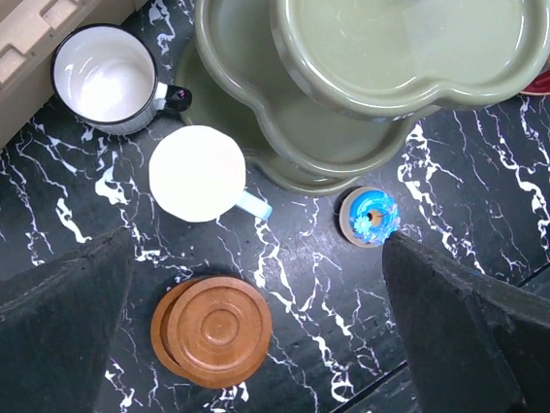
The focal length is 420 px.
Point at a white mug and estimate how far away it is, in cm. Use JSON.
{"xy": [109, 87], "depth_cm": 36.7}
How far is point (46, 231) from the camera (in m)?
0.439
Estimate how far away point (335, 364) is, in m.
0.499
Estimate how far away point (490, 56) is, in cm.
25.9
